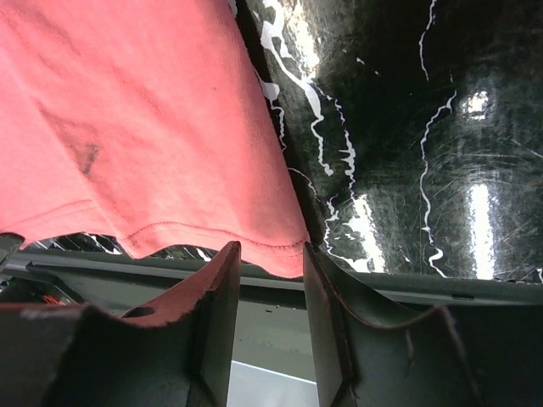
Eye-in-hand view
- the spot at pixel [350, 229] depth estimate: 6.0 in
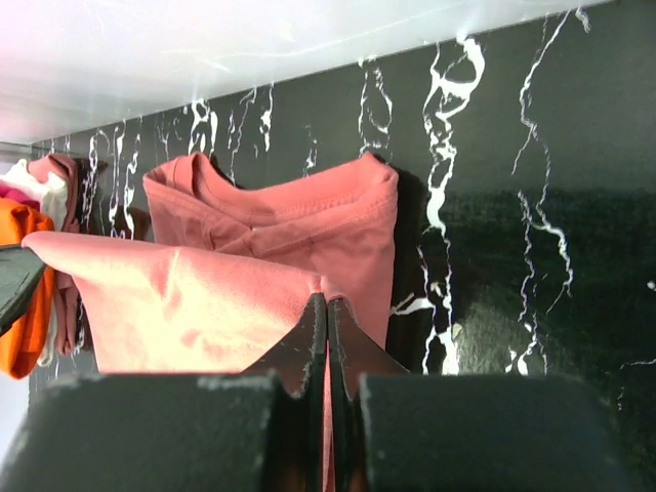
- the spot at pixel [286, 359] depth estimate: 3.4 in
